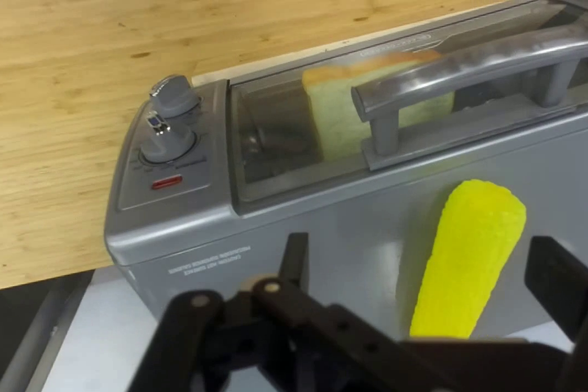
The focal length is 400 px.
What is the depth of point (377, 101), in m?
0.205
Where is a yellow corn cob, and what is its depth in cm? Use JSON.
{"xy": [482, 221], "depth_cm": 22.1}
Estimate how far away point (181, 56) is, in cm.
41.2
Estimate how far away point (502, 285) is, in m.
0.320
